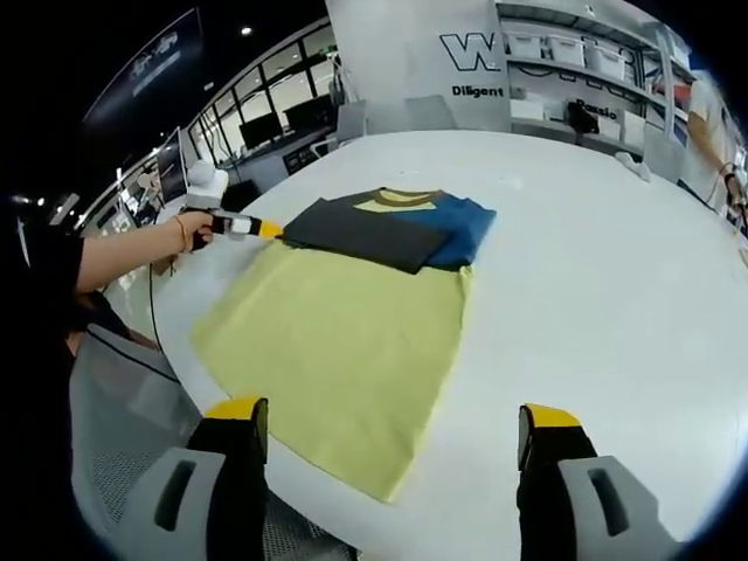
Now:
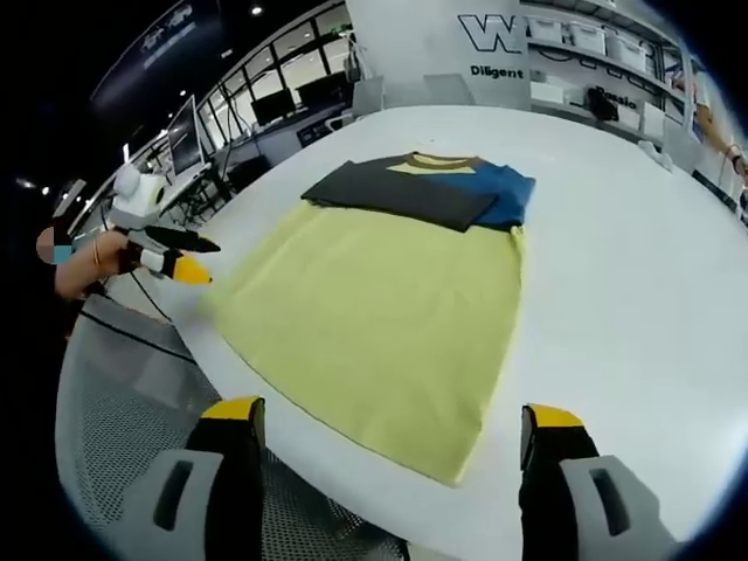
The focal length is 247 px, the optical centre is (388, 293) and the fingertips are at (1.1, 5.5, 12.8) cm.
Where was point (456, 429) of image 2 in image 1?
[392, 456]
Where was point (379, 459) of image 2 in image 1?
[329, 478]
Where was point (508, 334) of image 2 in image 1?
[445, 371]
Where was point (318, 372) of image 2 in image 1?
[282, 402]
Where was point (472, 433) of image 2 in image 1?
[405, 459]
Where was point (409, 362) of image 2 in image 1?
[355, 397]
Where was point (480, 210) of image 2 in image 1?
[433, 251]
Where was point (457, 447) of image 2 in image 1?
[392, 471]
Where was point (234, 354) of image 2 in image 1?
[215, 384]
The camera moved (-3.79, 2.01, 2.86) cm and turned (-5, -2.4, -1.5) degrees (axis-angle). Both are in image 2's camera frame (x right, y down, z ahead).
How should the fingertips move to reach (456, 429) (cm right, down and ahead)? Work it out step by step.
In image 1: (392, 456)
Lens distortion: too large to triangulate
Depth ≈ 14.0 cm
Right of the camera ≈ 4.5 cm
Down from the camera ≈ 8.9 cm
Offset = (right, down, depth) − fingertips = (4.5, 8.9, 14.0) − (1.1, 5.5, 12.8) = (3.4, 3.4, 1.2) cm
Would the fingertips close on that exact spot? no
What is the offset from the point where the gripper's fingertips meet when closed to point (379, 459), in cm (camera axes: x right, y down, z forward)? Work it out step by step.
In image 1: (329, 478)
Lens distortion: too large to triangulate
Depth ≈ 13.6 cm
Right of the camera ≈ -0.6 cm
Down from the camera ≈ 11.0 cm
Offset = (right, down, depth) − fingertips = (-0.6, 11.0, 13.6) − (1.1, 5.5, 12.8) = (-1.7, 5.5, 0.8) cm
Would the fingertips close on that exact spot? no
